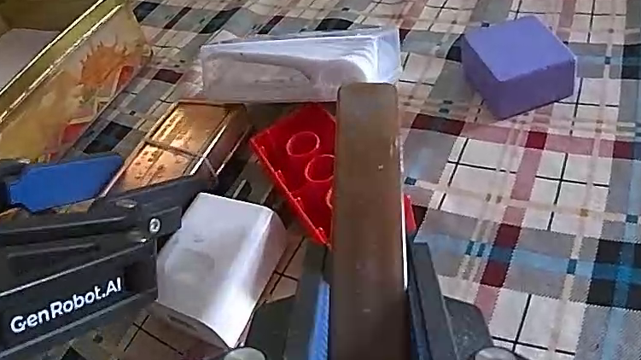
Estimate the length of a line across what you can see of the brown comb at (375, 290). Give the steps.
True size ≈ 1.5 cm
Edge pixels: (330, 290), (405, 290)
Size in the image = 405 - 330 = 75 px
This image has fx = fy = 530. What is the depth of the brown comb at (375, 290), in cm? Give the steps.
Distance from the camera = focal length * true size / size in the image = 530 * 1.5 / 75 = 10.6 cm
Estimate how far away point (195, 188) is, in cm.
19.1
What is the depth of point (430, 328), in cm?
8.7
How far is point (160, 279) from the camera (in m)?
0.159
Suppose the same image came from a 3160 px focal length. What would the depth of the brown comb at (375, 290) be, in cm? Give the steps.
Distance from the camera = focal length * true size / size in the image = 3160 * 1.5 / 75 = 63.2 cm
